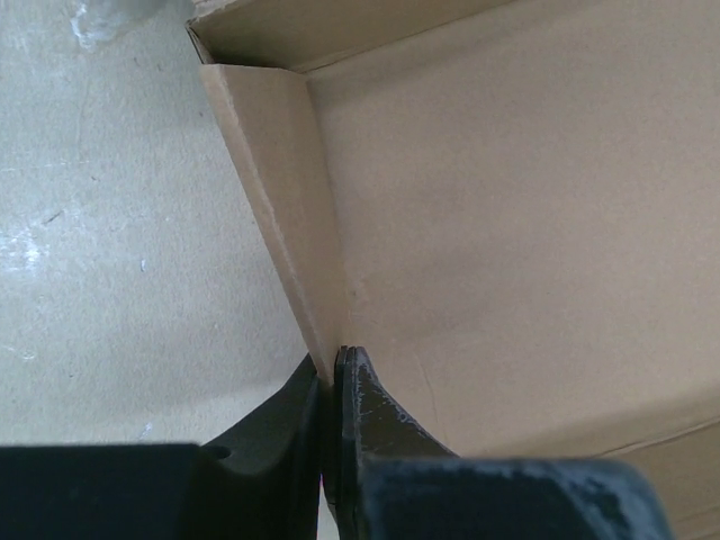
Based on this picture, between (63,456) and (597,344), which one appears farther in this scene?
(597,344)

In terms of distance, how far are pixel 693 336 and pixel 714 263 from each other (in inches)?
1.23

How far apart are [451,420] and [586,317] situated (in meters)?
0.068

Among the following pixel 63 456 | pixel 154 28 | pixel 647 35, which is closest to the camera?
pixel 63 456

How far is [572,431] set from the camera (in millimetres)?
200

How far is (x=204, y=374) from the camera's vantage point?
171 mm

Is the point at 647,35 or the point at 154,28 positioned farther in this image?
the point at 647,35

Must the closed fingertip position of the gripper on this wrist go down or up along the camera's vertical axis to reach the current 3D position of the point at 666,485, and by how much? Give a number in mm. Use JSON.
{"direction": "down", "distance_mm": 66}

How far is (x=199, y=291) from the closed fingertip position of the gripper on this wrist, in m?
0.055

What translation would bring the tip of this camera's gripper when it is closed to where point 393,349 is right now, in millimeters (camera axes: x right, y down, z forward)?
(18, 5, 36)

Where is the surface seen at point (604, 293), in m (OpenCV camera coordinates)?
(0.098, 0.009, 0.193)

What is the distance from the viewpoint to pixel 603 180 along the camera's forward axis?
18.6 centimetres

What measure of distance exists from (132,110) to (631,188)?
7.15 inches

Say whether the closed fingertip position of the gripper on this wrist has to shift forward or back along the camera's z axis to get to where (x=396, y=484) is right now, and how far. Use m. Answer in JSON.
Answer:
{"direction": "back", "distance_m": 0.116}

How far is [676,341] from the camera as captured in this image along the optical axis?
199 mm

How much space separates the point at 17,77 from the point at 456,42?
13.8cm

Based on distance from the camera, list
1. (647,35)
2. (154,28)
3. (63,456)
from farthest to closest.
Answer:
(647,35), (154,28), (63,456)

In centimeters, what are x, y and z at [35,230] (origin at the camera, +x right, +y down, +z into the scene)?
(-10.1, -1.2, 15.0)

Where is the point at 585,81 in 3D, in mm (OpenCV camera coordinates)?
(83, -70, 177)

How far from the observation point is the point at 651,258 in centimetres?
19.3

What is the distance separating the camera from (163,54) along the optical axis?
15.1cm

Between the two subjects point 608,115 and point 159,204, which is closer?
point 159,204

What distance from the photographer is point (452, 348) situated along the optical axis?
0.616ft

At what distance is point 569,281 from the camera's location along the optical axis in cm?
19.1

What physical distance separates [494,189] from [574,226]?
0.119 feet

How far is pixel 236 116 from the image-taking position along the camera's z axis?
10.7 centimetres

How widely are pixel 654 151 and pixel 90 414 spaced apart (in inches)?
8.95
